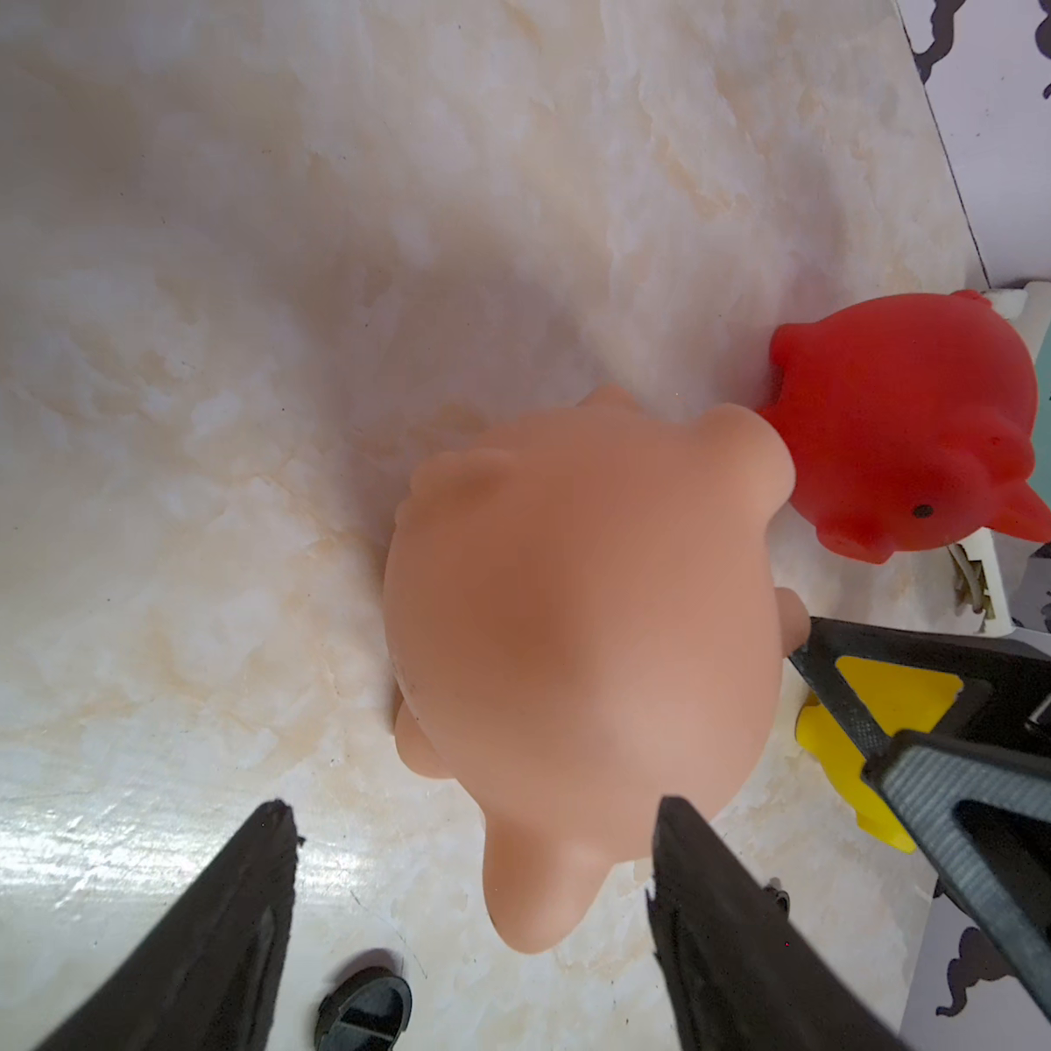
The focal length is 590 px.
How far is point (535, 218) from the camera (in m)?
0.211
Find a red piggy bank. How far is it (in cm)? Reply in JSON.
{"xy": [894, 428], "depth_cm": 24.9}
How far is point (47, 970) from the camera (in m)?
0.148
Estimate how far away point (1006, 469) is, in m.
0.234
